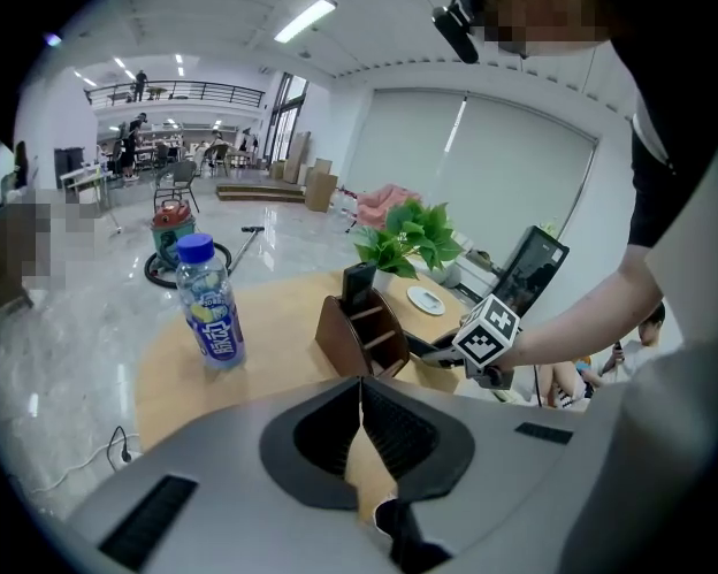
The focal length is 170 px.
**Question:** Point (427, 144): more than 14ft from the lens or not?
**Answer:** nope

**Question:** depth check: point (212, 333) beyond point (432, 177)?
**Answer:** nope

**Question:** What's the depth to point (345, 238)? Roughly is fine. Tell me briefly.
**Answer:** About 7ft.

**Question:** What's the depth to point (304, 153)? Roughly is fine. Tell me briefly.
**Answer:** About 11ft from the camera.

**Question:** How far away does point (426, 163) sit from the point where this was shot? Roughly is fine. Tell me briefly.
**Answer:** About 7ft from the camera.

